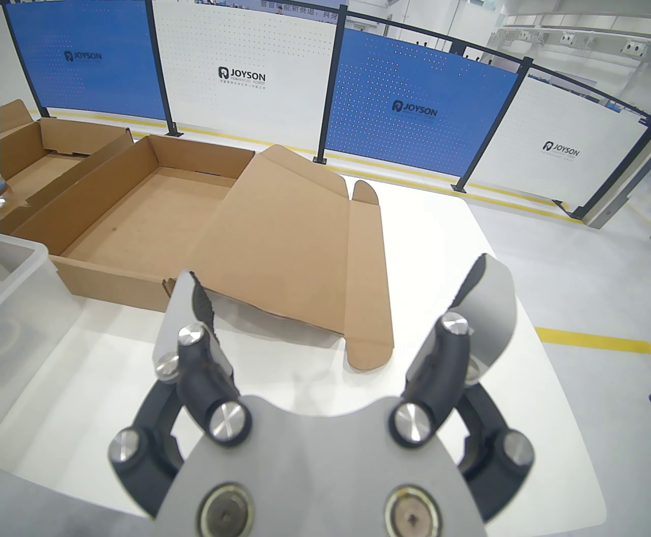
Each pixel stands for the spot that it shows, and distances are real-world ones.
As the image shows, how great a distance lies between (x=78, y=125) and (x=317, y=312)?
607 millimetres

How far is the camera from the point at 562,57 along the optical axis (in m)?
2.21

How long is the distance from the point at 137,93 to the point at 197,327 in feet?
10.18

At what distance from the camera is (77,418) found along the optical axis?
203 mm

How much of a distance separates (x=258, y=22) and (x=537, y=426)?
2.57m

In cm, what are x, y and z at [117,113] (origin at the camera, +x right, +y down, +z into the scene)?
(-209.3, -145.4, 228.9)

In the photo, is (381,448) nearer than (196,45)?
Yes

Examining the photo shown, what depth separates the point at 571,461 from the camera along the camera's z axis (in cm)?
23.7

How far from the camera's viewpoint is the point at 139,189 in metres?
0.43

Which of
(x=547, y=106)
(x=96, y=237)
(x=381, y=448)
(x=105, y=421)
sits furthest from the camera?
(x=547, y=106)

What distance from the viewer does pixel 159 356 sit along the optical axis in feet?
0.26

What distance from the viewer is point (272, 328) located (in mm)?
297

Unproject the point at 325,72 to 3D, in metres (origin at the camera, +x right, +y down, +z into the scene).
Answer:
(0.006, -1.521, 1.944)

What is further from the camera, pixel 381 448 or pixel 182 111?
pixel 182 111

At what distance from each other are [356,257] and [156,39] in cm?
270.4

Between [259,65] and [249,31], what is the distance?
9.12 inches

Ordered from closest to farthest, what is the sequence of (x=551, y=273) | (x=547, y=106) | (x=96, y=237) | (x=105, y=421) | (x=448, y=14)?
(x=105, y=421), (x=96, y=237), (x=551, y=273), (x=547, y=106), (x=448, y=14)

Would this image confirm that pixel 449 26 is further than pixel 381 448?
Yes

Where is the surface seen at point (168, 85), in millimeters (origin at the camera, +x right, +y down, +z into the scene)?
(-1418, -1557, 2085)

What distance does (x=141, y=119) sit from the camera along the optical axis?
2344mm

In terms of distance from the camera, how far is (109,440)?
198 mm

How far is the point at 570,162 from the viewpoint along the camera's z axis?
2153 mm

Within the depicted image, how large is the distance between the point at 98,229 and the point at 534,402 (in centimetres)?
64.8
